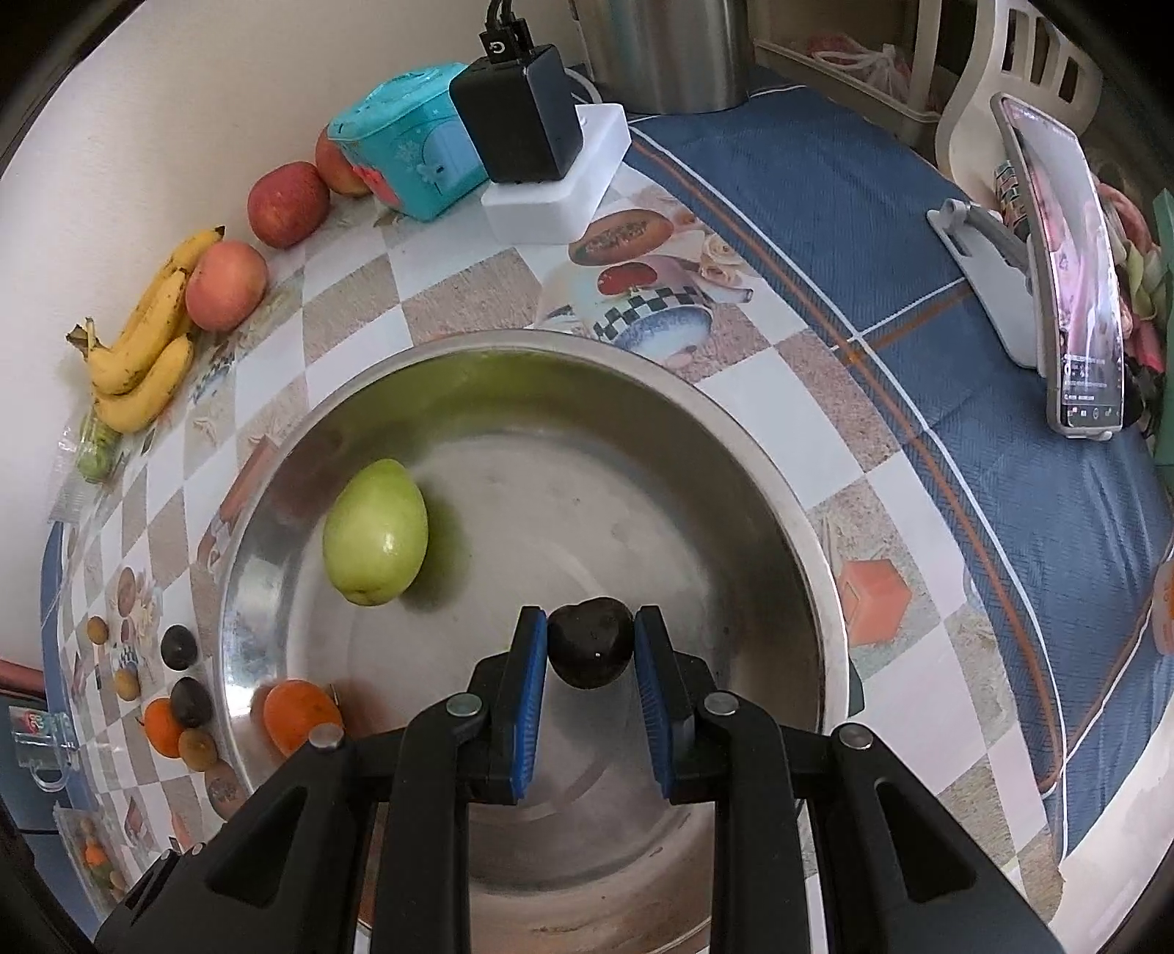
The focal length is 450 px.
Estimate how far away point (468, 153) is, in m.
0.20
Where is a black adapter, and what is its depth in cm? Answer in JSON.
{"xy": [515, 144], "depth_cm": 14.9}
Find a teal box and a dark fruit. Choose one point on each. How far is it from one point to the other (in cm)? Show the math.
Teal box: pixel (405, 137), depth ≈ 16.4 cm
Dark fruit: pixel (588, 637), depth ≈ 11.7 cm
Gap in the image plane ≈ 24.9 cm
Depth gap = 16.4 - 11.7 = 4.7 cm
Distance = √(gap in the image plane² + depth gap²) = √(24.9² + 4.7²) = 25.3 cm
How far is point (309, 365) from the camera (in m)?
0.21
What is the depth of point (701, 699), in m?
0.08
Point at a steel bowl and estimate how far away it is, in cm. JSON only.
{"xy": [572, 472], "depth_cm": 15.7}
